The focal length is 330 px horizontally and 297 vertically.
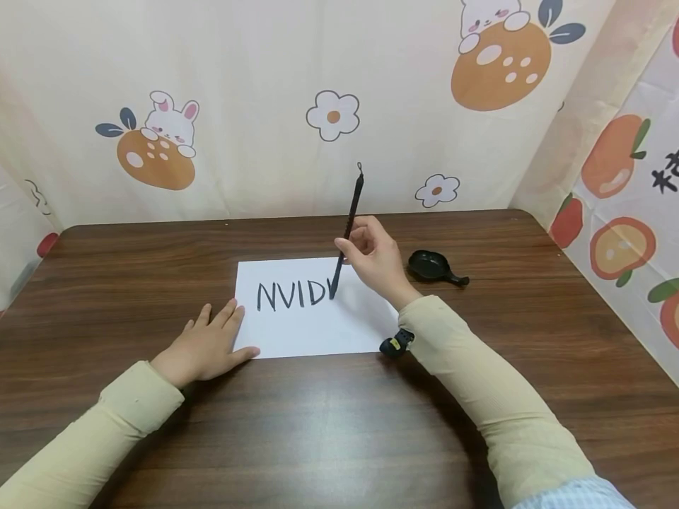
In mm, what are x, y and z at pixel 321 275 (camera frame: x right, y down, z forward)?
(-34, 43, 591)

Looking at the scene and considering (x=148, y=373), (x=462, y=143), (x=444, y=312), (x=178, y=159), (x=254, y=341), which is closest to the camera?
(x=148, y=373)

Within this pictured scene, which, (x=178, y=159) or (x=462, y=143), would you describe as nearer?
(x=178, y=159)

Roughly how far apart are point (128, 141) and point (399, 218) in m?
0.578

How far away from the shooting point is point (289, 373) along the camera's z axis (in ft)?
1.514

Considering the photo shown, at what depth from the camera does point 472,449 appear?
41.7 centimetres

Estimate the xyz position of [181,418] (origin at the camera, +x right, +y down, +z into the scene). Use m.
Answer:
(-0.203, 0.234, 0.404)

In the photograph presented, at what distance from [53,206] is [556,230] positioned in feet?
3.271

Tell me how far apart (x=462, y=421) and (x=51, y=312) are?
24.98 inches

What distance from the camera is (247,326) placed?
0.508 m

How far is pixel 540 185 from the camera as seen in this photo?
27.22 inches

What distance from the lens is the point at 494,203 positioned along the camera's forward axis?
75.8 centimetres

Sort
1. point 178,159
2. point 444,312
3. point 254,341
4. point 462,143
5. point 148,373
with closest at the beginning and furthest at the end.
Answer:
point 148,373, point 444,312, point 254,341, point 178,159, point 462,143

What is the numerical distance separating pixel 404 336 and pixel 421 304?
2.00 inches

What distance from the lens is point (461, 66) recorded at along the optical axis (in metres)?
0.515

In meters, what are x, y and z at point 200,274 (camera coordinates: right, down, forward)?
(-0.251, 0.041, 0.571)

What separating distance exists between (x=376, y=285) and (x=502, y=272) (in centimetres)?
30.9

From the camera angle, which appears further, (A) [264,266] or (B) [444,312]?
(A) [264,266]

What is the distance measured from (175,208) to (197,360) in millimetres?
404

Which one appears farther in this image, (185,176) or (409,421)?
(185,176)

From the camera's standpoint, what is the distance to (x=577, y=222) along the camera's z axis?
640 millimetres

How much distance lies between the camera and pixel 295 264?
1.995 ft

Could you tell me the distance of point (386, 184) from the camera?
66.6cm
